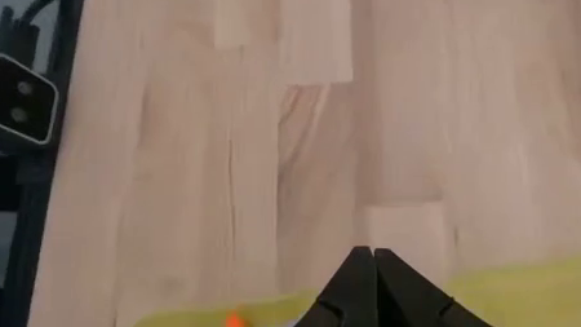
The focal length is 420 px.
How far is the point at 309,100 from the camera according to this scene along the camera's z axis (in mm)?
259

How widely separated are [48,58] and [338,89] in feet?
0.661

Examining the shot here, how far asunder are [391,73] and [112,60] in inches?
7.49

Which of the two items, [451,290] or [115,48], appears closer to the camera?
[451,290]

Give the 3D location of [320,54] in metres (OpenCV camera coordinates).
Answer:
(0.020, -0.068, 0.268)

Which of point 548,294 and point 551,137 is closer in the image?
point 548,294

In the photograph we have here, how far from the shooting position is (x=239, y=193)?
250 millimetres

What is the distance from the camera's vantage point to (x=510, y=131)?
22.3 cm

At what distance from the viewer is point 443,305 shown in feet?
0.223

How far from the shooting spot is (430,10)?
26.1cm

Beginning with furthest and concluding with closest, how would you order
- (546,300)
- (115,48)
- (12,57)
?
(115,48) > (12,57) > (546,300)

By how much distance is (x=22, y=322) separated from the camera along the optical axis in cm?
25.5

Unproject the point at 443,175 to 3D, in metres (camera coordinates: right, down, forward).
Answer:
(0.085, 0.006, 0.224)

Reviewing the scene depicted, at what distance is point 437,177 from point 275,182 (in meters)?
0.092

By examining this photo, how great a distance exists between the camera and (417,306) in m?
0.069

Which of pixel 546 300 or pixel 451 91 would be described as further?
pixel 451 91

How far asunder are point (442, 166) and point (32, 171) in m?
0.256

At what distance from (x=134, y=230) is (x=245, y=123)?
0.092m

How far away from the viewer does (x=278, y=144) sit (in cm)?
25.4

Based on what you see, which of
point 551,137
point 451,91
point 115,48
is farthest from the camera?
point 115,48

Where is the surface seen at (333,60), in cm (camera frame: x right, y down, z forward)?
(2.8, -6.4, 26.5)

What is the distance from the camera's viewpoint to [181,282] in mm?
239

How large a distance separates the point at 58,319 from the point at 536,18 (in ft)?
1.092
